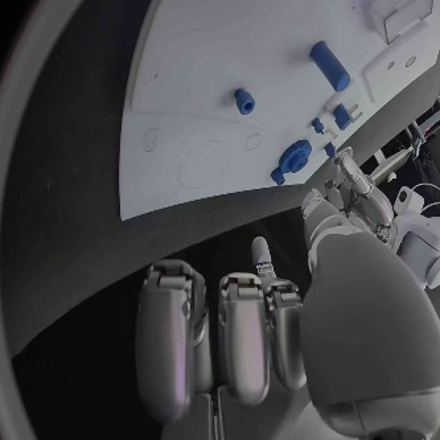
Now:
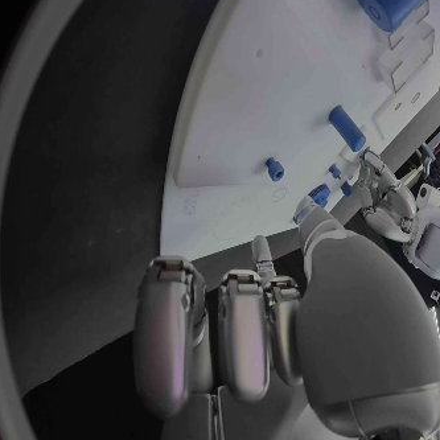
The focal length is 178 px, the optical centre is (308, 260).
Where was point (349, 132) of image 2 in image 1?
[333, 70]
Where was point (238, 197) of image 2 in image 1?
[205, 136]
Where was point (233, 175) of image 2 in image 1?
[196, 103]
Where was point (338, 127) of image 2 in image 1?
[321, 65]
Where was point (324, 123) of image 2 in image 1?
[305, 59]
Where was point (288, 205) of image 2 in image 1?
[264, 157]
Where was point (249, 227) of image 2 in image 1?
[219, 178]
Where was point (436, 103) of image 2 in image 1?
[432, 78]
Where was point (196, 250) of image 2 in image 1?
[159, 197]
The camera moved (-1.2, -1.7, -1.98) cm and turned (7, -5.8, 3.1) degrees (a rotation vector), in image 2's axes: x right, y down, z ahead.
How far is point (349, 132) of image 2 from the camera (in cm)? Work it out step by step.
In image 1: (333, 70)
Lens distortion: too large to triangulate
Depth by eye ≈ 13.7 cm
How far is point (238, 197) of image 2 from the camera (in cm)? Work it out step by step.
In image 1: (205, 136)
Lens distortion: too large to triangulate
Depth by eye ≈ 17.1 cm
